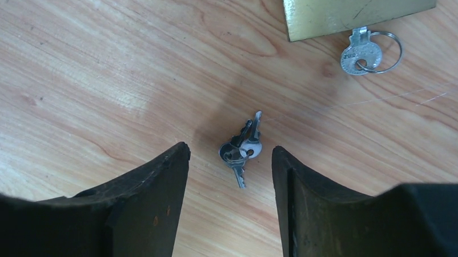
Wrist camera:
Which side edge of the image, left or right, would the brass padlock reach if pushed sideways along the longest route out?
left
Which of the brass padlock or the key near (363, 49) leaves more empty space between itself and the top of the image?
the key
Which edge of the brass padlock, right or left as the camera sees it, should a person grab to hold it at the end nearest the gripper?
left
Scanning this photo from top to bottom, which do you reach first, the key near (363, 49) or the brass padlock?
the brass padlock
